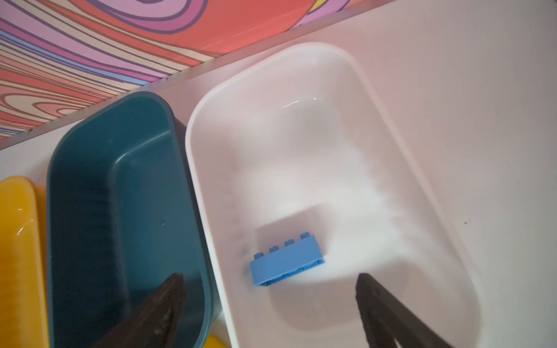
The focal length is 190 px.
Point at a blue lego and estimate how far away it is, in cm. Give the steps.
Position in the image: (287, 261)
Opposite edges: (252, 274), (318, 246)
Span in the image = sqrt((318 - 252)^2 + (274 - 246)^2) = 72 px
Actual span ≈ 6.4 cm
Depth = focal length * actual span / span in the image = 190 * 6.4 / 72 = 16.9 cm
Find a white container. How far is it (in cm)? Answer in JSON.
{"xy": [298, 163], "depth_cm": 21.7}
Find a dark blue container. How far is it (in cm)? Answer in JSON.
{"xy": [124, 227], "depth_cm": 25.4}
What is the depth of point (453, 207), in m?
0.178
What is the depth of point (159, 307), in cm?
7.3
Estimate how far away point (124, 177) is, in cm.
27.0
